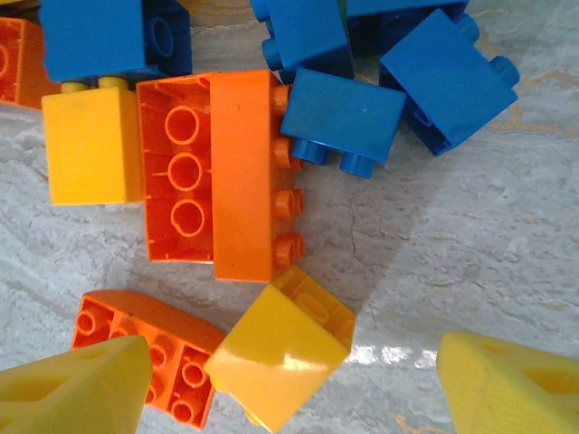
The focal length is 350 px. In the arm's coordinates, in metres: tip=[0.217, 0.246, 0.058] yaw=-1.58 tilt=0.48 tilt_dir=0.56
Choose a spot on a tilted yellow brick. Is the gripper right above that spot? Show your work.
Tilted yellow brick: at (280, 362)
Going straight down, the gripper lands at: (305, 333)
Offset right in the picture ≈ -0.008 m
Offset up in the picture ≈ -0.010 m
Picture right, in the arm's axes = (cos(yaw), sin(yaw)) = (cos(-1.58), sin(-1.58)) = (-0.009, -1.000)
Picture up, in the arm's axes = (-sin(yaw), cos(yaw)) = (1.000, -0.009)
Move = offset right × picture right + offset up × picture up = -0.008 × (-0.009, -1.000) + (-0.010) × (1.000, -0.009) = (-0.010, 0.008) m
New position = tip + move = (0.217, 0.246) + (-0.010, 0.008) = (0.207, 0.254) m
Length of the move = √((-0.010)² + 0.008²) = 0.013 m
Lined up (within 0.02 m)? 0.013 < 0.02, so yes
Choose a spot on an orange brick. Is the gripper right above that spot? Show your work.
Orange brick: at (169, 363)
Going straight down, the gripper lands at: (305, 333)
Offset right in the picture ≈ -0.056 m
Offset up in the picture ≈ -0.021 m
Picture right, in the arm's axes = (cos(yaw), sin(yaw)) = (cos(-1.58), sin(-1.58)) = (-0.009, -1.000)
Picture up, in the arm's axes = (-sin(yaw), cos(yaw)) = (1.000, -0.009)
Move = offset right × picture right + offset up × picture up = -0.056 × (-0.009, -1.000) + (-0.021) × (1.000, -0.009) = (-0.020, 0.056) m
New position = tip + move = (0.217, 0.246) + (-0.020, 0.056) = (0.197, 0.302) m
Length of the move = √((-0.020)² + 0.056²) = 0.059 m
Lined up (within 0.02 m)? 0.059 ≥ 0.02, so no
